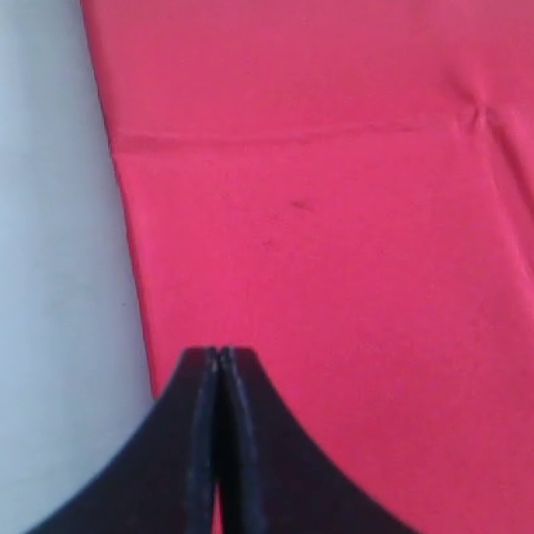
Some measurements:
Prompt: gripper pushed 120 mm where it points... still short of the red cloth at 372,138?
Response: Yes.

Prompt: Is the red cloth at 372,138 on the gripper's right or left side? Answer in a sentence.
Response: In the photo, the red cloth at 372,138 is found to the right of the gripper.

